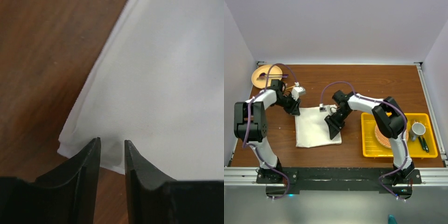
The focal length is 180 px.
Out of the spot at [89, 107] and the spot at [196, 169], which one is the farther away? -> spot at [196, 169]
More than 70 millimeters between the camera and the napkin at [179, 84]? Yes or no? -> Yes.
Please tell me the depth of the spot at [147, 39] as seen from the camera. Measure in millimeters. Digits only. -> 153
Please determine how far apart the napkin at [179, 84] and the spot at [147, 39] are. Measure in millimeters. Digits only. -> 51
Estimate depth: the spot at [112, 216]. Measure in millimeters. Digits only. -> 184
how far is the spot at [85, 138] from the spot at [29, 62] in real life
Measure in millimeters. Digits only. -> 75
